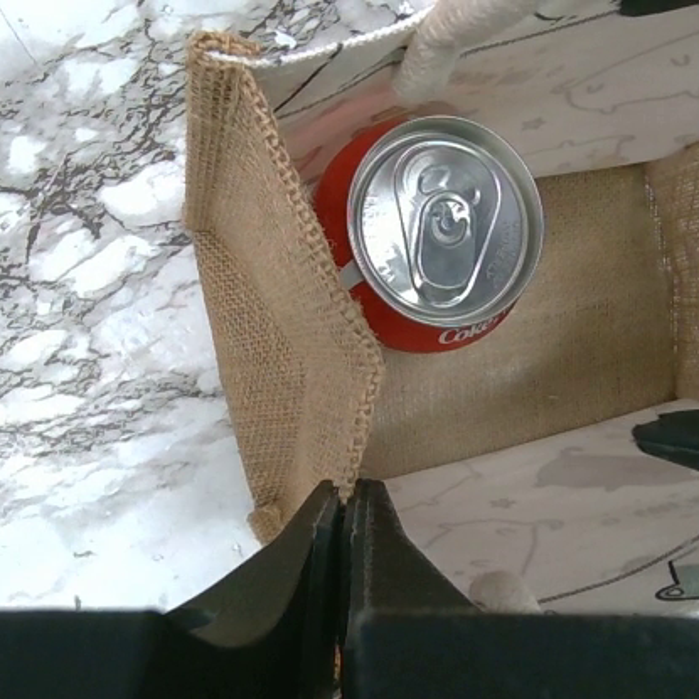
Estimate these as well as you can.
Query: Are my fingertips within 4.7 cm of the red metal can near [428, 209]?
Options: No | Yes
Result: No
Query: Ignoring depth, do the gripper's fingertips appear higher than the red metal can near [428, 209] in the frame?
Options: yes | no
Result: no
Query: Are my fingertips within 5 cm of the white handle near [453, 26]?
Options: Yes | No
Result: No
